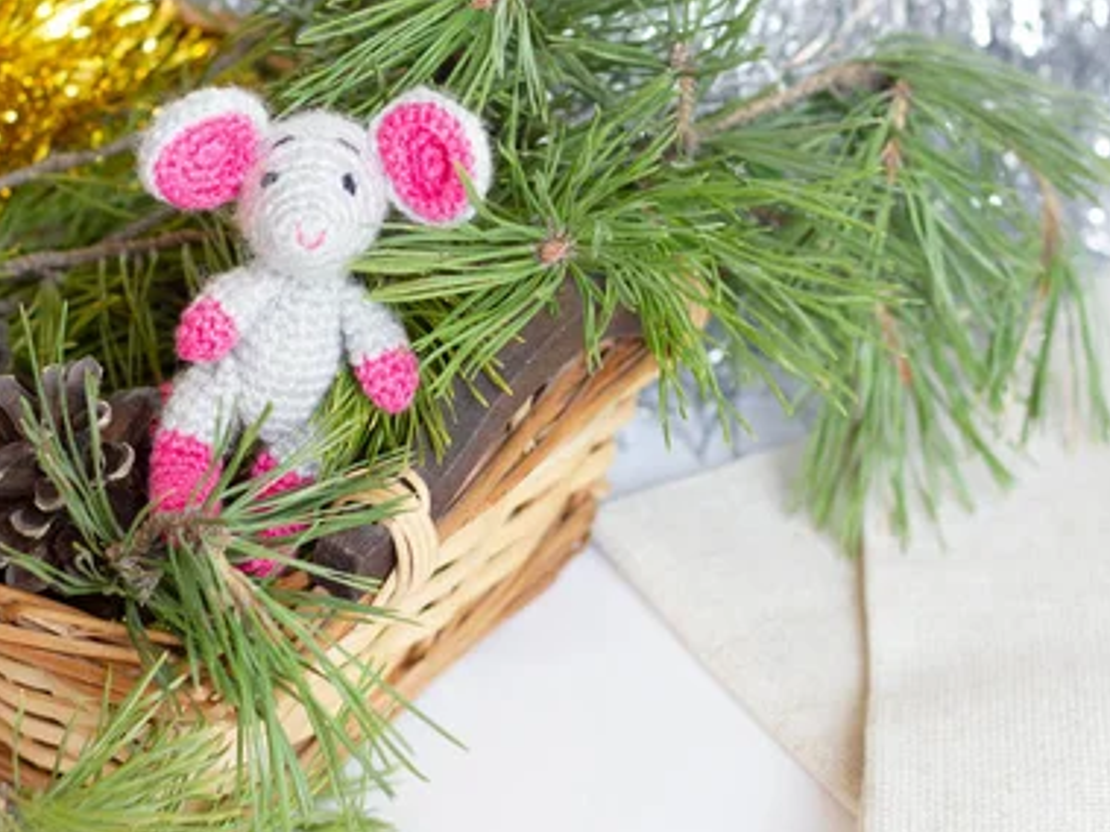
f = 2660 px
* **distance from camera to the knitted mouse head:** 53.6cm
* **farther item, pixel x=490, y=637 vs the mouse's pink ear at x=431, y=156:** pixel x=490, y=637
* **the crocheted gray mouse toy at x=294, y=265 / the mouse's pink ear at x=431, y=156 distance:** 3.6cm
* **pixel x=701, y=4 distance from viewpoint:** 59.9cm
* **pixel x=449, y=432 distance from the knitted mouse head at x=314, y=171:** 6.2cm
